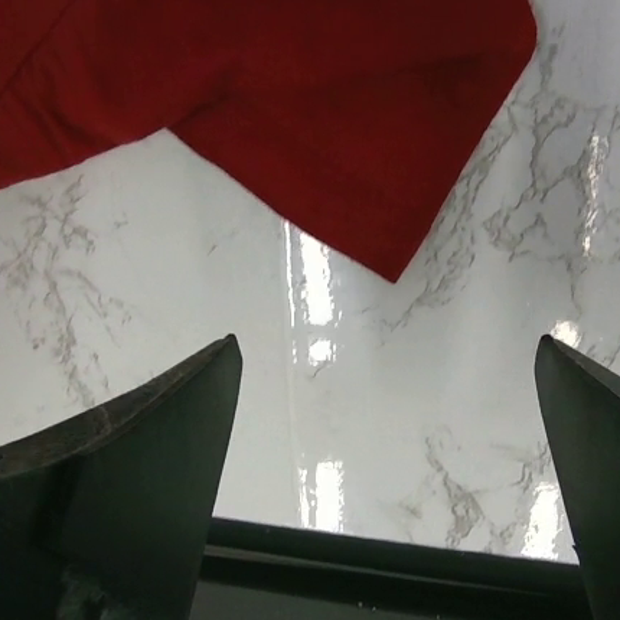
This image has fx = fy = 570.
L/R of the red cloth seen at 336,64 w.r.t. gripper = left
the red cloth seen at 336,64 offset from the jaw tips along pointing direction = 7.8 centimetres
